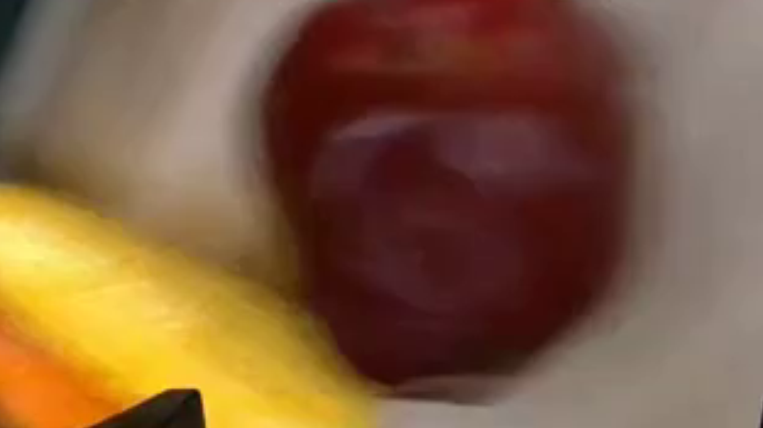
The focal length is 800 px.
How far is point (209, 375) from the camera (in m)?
0.188
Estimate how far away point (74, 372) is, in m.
0.210
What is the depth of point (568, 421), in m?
0.221
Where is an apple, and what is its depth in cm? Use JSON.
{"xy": [446, 167], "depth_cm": 12.7}
